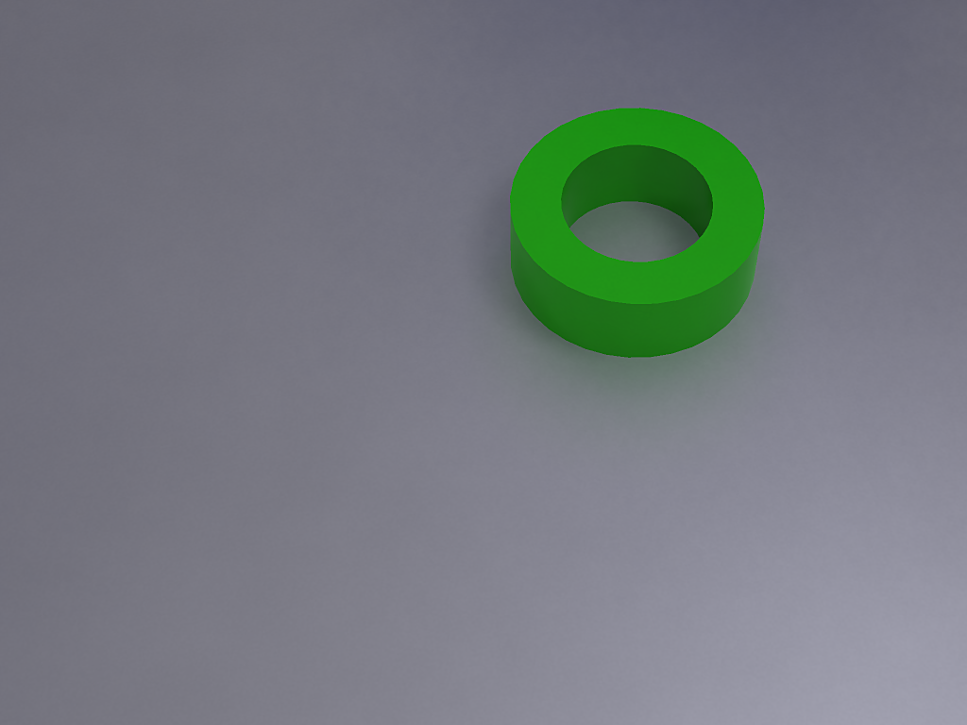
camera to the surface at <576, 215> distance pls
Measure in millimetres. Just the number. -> 400
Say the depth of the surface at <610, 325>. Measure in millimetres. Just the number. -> 372
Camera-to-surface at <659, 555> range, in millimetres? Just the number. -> 353
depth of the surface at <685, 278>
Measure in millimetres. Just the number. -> 368
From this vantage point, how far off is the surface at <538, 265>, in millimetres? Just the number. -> 371
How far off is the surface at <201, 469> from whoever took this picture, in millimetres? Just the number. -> 366
